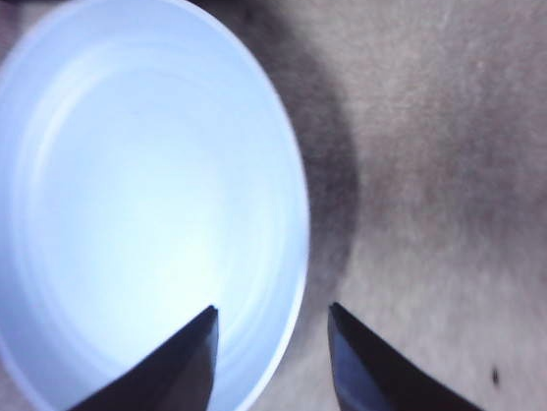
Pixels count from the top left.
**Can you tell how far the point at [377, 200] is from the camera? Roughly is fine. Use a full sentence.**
The z-distance from the camera to the point at [377, 200] is 16 cm.

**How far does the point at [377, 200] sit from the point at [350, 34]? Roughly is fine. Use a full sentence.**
The real-world distance between the point at [350, 34] and the point at [377, 200] is approximately 6 cm.

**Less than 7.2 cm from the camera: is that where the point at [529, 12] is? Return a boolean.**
False

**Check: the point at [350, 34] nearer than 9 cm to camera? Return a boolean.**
False

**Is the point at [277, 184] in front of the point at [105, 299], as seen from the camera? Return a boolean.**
True

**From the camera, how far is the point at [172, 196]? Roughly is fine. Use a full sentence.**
The camera's distance to the point at [172, 196] comes out to 21 cm.

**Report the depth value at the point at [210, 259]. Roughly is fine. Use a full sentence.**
The range from the camera to the point at [210, 259] is 20 cm.

